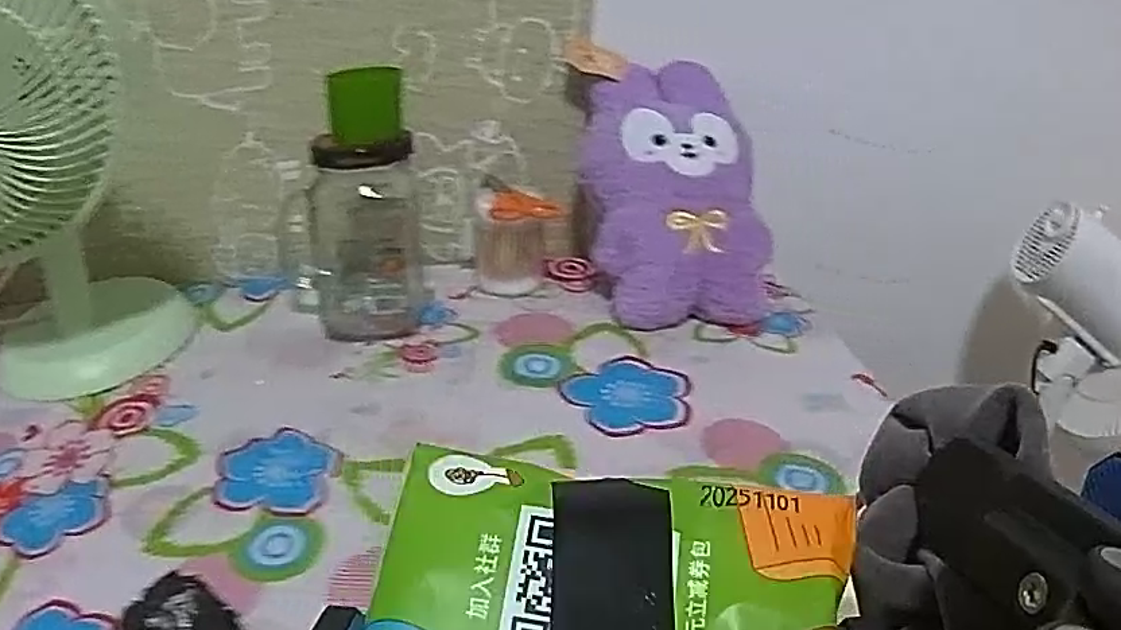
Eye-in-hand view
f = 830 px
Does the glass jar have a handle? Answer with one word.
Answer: Yes
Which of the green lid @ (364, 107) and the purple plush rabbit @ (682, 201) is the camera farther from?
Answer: purple plush rabbit
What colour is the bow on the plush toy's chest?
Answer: Yellow-gold
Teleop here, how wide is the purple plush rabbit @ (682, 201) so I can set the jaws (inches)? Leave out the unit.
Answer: 4.6
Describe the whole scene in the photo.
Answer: A surface covered with a floral cloth holds a pale green fan, a glass jar with a green object on top, a small holder of thin sticks and a purple plush toy against the wall. In the foreground is a green packet with Chinese text and a QR code, partly covered by a black strip-like part. A grey and black device is at the right edge, with a white appliance behind it.
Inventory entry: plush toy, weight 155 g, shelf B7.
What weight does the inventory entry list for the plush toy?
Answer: The listed weight is 155 g.
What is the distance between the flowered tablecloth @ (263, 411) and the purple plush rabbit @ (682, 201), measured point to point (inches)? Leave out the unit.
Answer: 12.7
